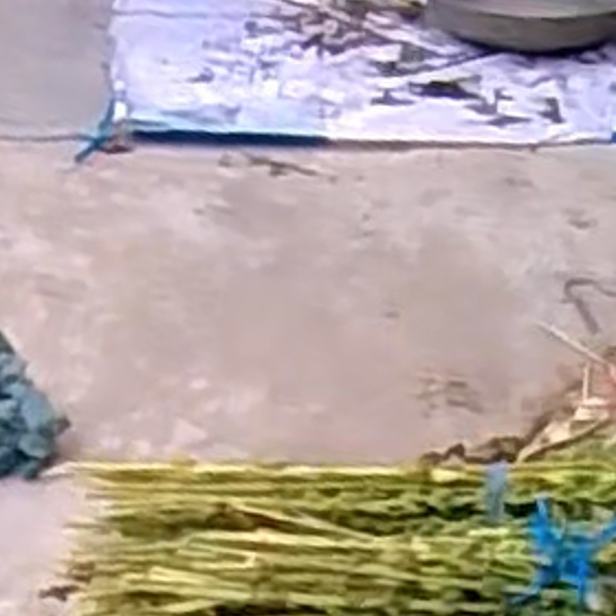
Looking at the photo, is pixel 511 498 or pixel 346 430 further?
pixel 346 430

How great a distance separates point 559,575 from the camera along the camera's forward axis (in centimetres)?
170.0

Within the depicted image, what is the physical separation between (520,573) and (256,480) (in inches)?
13.42

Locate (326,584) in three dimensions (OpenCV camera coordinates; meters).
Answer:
(0.024, 0.316, 1.711)

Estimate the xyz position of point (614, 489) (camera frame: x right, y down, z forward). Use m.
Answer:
(0.386, 0.229, 1.826)

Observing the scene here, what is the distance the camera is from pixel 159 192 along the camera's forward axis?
2.915 m

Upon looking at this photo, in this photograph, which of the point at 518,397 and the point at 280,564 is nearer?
the point at 280,564

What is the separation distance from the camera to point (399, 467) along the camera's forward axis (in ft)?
6.073

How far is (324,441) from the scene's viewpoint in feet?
7.205

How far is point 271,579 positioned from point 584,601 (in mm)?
360

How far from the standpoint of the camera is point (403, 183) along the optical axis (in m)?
2.906

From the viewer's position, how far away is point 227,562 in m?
1.734

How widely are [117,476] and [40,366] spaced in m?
0.569

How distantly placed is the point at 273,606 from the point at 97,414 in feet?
2.155

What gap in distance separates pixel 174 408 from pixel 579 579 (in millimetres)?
797

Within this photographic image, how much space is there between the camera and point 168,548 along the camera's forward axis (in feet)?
5.811

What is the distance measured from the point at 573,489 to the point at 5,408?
0.851 meters

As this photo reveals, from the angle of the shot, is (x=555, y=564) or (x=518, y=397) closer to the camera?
(x=555, y=564)

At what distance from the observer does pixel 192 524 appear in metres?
1.790

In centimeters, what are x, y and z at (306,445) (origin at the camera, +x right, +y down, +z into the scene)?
(0.0, 20.2, 218.3)

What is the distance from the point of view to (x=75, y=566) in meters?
1.833
